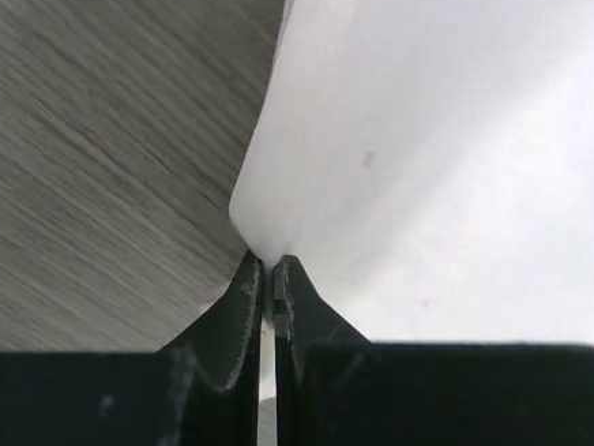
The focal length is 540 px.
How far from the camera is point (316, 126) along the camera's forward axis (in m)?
0.163

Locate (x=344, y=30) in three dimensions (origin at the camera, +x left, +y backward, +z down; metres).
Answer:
(-0.014, -0.153, -0.056)

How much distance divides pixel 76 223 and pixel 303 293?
8.4 cm

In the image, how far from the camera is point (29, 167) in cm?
15.1

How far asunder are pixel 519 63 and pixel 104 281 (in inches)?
5.81

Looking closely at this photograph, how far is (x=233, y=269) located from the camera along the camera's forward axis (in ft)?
0.582

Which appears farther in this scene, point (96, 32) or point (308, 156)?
point (308, 156)

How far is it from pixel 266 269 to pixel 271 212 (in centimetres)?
1.9

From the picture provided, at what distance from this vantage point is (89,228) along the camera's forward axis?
16.2 cm

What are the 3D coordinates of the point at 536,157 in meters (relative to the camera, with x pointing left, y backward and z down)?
(-0.080, -0.179, -0.022)

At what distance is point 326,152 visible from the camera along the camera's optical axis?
0.166 meters

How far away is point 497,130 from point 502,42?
0.090 ft

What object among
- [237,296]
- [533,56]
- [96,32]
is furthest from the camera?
[533,56]

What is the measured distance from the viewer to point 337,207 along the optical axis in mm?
173

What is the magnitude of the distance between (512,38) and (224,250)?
0.365 feet

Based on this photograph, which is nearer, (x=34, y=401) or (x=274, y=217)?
(x=34, y=401)

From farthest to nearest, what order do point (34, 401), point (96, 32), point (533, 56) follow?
point (533, 56) → point (96, 32) → point (34, 401)

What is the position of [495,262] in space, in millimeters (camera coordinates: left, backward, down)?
(-71, -193, 14)

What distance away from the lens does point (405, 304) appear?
0.628 ft

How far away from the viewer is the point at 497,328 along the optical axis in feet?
0.669

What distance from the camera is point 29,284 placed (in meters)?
0.165

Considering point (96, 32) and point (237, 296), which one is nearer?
point (237, 296)

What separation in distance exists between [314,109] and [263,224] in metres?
0.039
